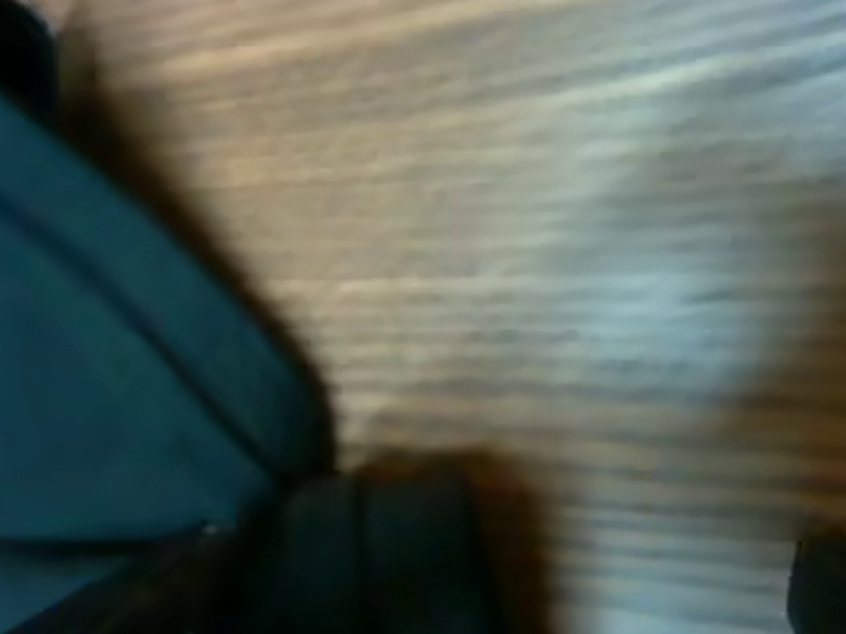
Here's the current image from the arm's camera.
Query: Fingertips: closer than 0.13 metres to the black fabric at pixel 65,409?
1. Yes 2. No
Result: 1
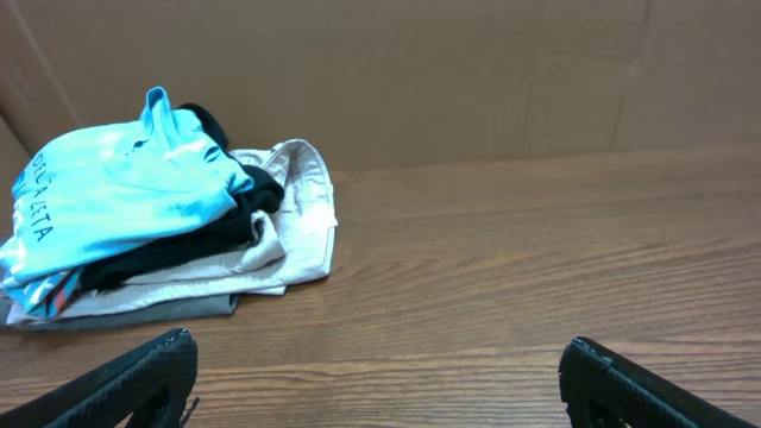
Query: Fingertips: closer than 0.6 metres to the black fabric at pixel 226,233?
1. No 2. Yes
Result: 2
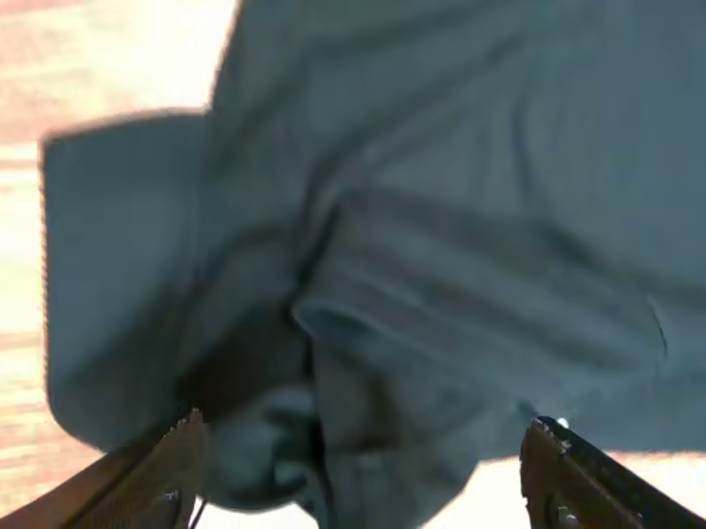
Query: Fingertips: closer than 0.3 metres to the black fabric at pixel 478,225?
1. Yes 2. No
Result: 1
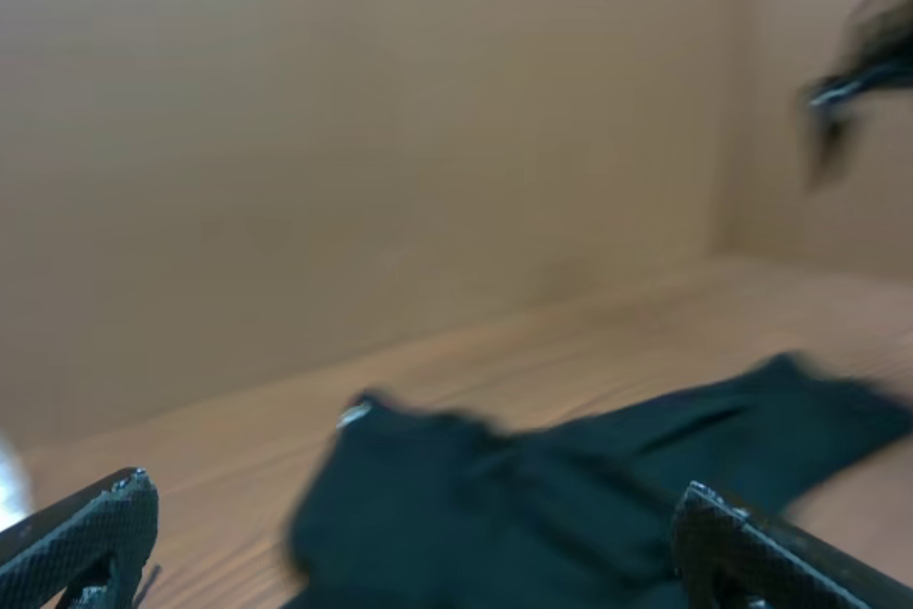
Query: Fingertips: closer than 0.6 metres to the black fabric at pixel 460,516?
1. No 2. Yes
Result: 2
